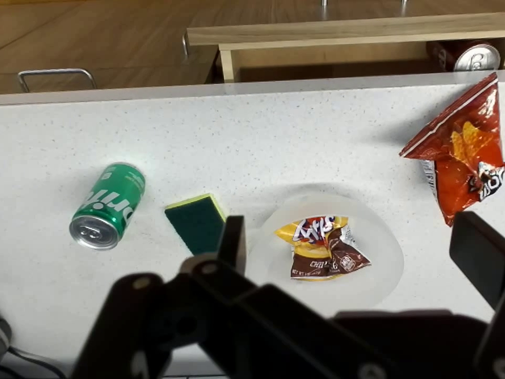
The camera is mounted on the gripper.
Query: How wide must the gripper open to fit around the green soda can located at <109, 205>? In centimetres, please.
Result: 5.4 cm
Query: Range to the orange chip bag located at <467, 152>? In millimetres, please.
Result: 416 mm
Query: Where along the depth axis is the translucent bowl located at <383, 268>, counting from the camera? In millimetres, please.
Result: 521 mm
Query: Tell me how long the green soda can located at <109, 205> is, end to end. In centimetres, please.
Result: 11.1 cm
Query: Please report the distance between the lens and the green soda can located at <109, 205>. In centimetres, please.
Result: 43.0 cm
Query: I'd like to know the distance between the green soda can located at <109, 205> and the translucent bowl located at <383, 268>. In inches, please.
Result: 14.0 in
